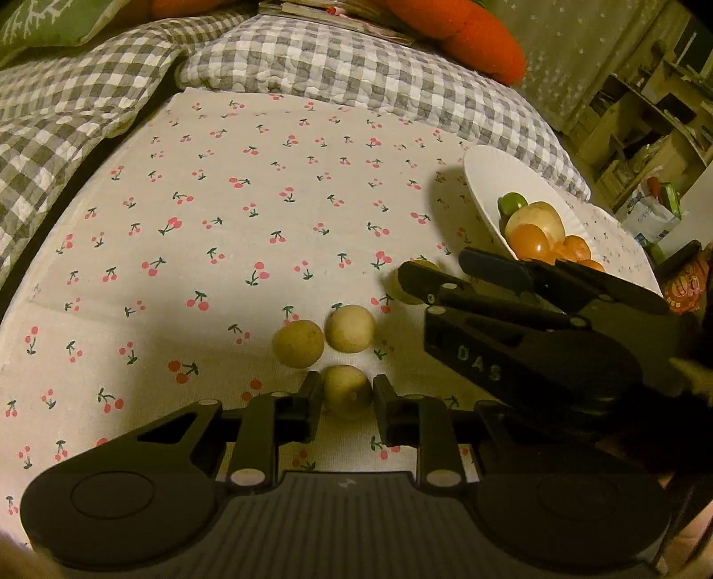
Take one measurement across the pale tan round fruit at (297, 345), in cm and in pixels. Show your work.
Actual size ≈ 2.6 cm
Endpoints: (277, 357), (322, 332)
Size in the image = √((322 - 277)² + (357 - 332)²) = 51 px
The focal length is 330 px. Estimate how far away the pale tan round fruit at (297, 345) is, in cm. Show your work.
Depth = focal length × actual size / size in the image = 330 × 2.6 / 51 = 16.8 cm
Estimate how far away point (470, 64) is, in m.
0.39
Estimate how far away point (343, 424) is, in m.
0.17
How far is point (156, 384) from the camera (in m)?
0.15
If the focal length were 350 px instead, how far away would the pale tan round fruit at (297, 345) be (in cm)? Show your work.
Depth = focal length × actual size / size in the image = 350 × 2.6 / 51 = 17.8 cm
